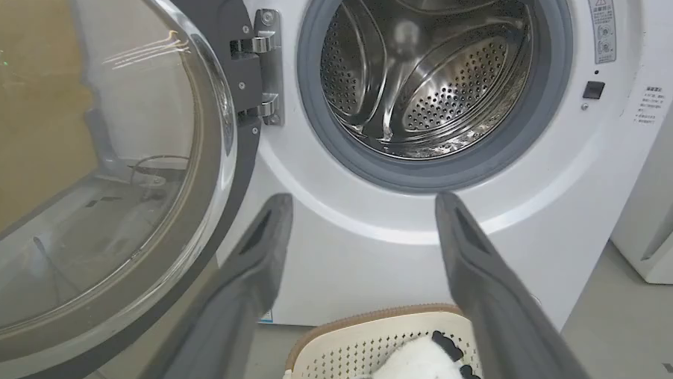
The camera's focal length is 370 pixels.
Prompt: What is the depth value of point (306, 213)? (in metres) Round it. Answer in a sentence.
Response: Point (306, 213) appears at a camera distance of 0.54 m.

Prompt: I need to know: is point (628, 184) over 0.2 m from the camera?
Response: yes

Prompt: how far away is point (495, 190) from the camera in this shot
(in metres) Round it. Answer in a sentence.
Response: The estimated depth of point (495, 190) from the camera is 0.52 m.

